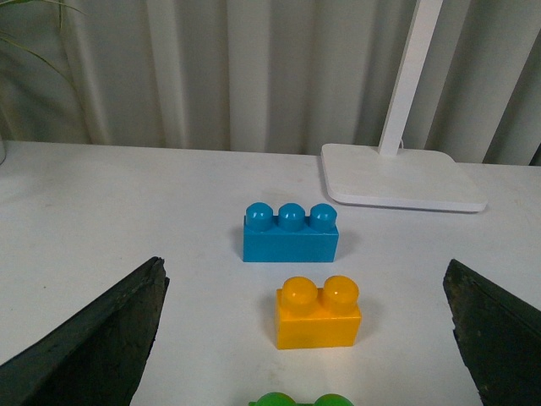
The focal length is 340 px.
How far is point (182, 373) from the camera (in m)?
0.245
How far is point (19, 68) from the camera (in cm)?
53.7
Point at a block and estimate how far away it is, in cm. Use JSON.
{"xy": [290, 236], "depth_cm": 32.8}
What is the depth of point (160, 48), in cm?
52.5
